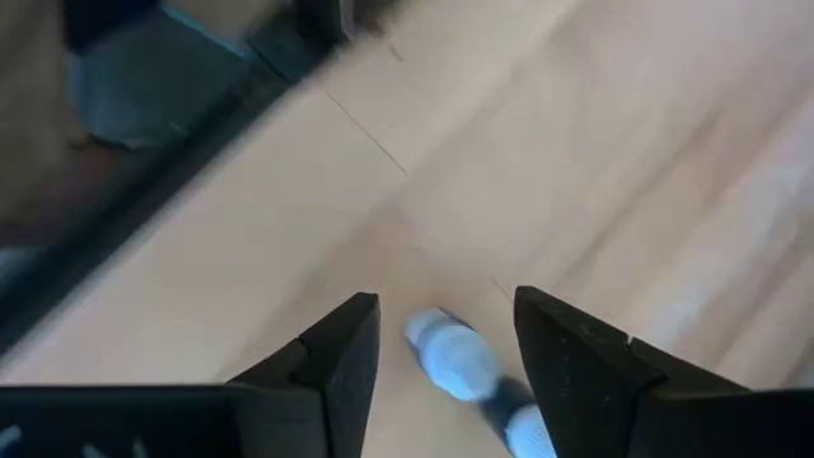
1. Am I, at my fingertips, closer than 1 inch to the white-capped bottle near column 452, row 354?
Yes.
